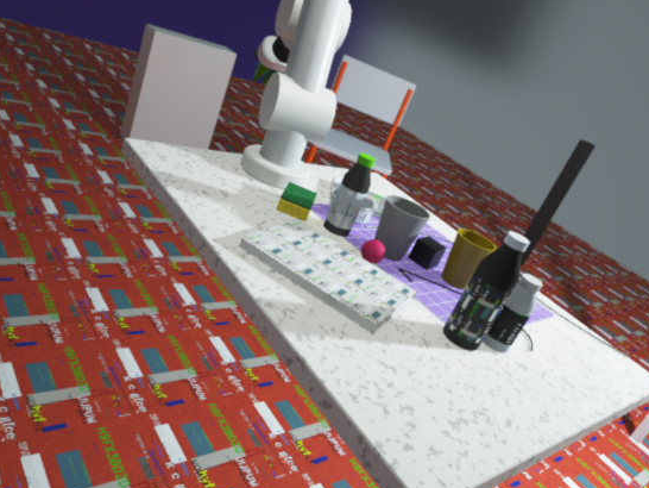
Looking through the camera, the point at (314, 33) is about 99 cm away.
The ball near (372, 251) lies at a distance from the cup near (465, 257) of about 17 cm.
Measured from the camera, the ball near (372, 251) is 87 cm away.
